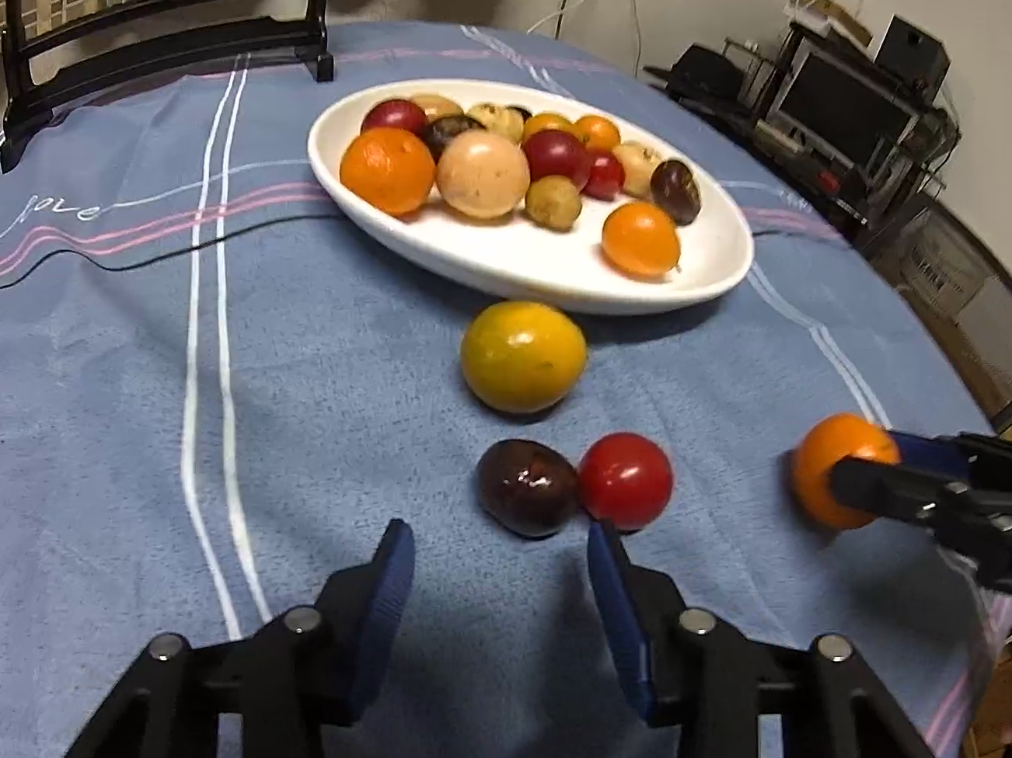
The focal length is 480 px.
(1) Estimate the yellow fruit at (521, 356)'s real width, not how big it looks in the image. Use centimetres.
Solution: Close to 4.0 centimetres.
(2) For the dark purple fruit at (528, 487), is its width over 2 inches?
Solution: No.
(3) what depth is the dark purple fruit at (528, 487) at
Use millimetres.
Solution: It's about 128 millimetres away.
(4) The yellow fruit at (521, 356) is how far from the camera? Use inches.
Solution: 5.7 inches.
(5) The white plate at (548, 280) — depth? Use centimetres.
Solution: The depth is 16.2 centimetres.
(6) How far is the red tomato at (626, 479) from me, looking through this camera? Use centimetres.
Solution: I'd estimate 13.1 centimetres.
